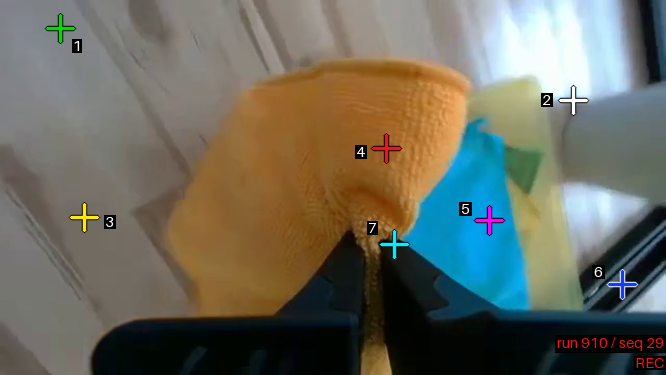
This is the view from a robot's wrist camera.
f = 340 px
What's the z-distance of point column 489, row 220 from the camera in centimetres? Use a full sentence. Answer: The camera sees point column 489, row 220 at a depth of 27.5 centimetres.
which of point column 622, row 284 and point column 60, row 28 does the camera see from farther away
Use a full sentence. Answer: In terms of distance to the camera, between point column 622, row 284 and point column 60, row 28 the larger belongs to point column 622, row 284.
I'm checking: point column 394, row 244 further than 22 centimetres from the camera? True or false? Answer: false
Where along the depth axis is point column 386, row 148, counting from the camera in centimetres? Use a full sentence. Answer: The camera is separated from point column 386, row 148 by 10.0 centimetres.
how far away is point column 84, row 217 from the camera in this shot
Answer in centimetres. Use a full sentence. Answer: From the viewpoint of this photo, point column 84, row 217 is 20.0 centimetres away.
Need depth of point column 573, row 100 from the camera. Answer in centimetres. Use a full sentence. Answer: From the viewpoint of this photo, point column 573, row 100 is 36.4 centimetres away.
